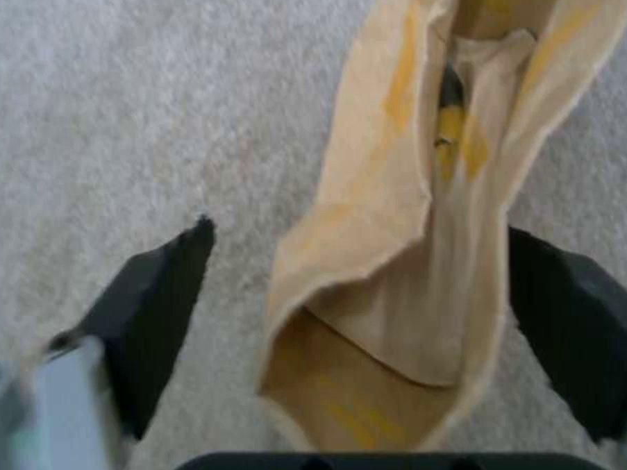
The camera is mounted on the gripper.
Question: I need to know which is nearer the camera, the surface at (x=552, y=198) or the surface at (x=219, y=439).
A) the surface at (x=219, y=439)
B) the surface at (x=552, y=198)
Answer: B) the surface at (x=552, y=198)

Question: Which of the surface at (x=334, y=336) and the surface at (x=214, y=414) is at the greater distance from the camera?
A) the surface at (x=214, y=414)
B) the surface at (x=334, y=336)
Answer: A) the surface at (x=214, y=414)

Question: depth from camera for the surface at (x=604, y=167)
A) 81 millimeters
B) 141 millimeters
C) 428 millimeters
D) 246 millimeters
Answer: B) 141 millimeters

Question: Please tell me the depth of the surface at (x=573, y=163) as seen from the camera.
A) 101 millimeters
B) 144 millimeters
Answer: B) 144 millimeters

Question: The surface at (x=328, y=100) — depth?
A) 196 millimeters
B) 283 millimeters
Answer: A) 196 millimeters

